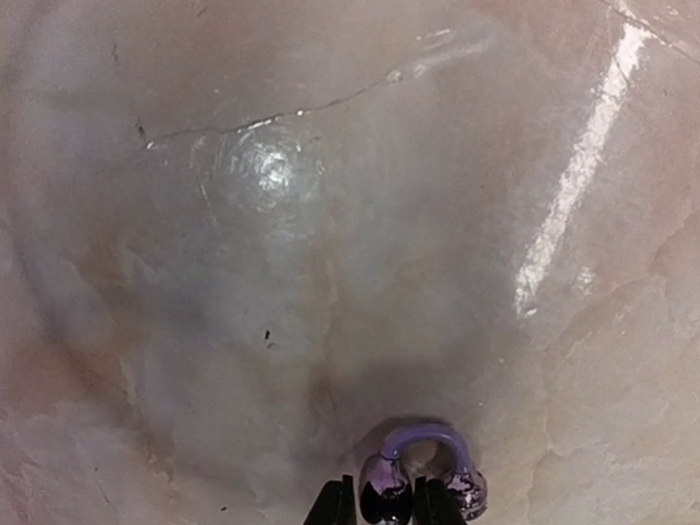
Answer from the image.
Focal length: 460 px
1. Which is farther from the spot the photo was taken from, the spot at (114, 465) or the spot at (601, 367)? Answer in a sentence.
Between the spot at (114, 465) and the spot at (601, 367), the one lying at greater depth is the spot at (114, 465).
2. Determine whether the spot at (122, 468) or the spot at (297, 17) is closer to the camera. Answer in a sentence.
From the camera's viewpoint, the closer of the spot at (122, 468) and the spot at (297, 17) is the spot at (297, 17).
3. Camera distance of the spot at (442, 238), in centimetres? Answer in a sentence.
Measured from the camera, the spot at (442, 238) is 8.7 cm away.
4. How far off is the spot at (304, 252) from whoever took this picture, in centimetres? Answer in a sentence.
The range from the camera to the spot at (304, 252) is 9.1 cm.
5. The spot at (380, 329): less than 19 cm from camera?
yes
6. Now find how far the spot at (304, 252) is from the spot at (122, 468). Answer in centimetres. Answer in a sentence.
The actual distance between the spot at (122, 468) and the spot at (304, 252) is close to 8.8 cm.
